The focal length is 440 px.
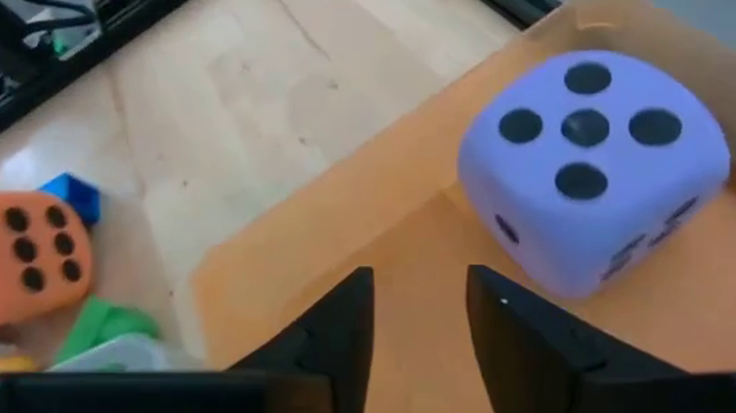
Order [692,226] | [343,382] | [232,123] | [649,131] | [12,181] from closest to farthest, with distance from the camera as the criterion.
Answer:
[343,382] → [649,131] → [692,226] → [232,123] → [12,181]

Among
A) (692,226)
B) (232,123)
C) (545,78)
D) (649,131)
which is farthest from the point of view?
(232,123)

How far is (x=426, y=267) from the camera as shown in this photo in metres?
0.241

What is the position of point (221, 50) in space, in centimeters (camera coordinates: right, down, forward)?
(-13.4, -14.4, 39.9)

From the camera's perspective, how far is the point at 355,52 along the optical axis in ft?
1.110

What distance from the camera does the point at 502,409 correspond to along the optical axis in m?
0.081

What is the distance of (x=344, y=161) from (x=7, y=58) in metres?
0.416

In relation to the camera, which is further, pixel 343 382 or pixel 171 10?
pixel 171 10

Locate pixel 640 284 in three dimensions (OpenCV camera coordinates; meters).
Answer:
(0.130, 0.037, 0.201)

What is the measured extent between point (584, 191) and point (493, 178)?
1.35 inches

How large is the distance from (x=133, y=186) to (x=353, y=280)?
324 mm

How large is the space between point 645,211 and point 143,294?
30.1 centimetres

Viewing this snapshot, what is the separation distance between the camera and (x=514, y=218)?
0.173m

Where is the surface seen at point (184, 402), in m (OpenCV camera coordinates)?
(-0.015, 0.016, 0.035)

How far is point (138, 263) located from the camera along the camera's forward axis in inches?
12.40

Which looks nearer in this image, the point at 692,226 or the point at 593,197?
the point at 593,197

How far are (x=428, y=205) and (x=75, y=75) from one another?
419mm

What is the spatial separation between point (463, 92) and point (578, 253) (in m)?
0.092

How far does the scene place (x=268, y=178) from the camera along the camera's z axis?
310 millimetres

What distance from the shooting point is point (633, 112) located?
0.154 m

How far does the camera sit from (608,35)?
211 millimetres

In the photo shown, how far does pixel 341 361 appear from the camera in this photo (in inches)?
2.47

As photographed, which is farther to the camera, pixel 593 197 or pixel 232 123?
pixel 232 123
